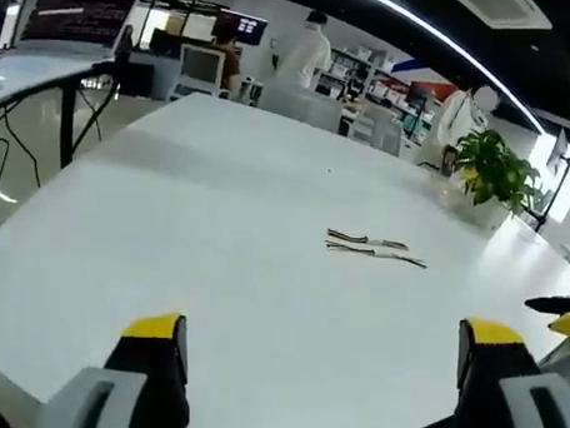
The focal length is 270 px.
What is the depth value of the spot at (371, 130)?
267.6 centimetres
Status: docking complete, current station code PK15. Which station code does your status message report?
The station code reported is PK15.
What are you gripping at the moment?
Nothing
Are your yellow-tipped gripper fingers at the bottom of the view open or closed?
They are open, with a wide gap between them.
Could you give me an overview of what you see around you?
I'm looking across a white tabletop with two thin bundles of wires or strands lying on it and a leafy green plant toward the right. Behind it is an office-like room with people, chairs, screens and a long strip light on the ceiling.
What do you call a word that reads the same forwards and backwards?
A palindrome
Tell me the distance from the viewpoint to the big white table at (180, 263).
25.2 centimetres
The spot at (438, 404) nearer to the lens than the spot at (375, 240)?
yes
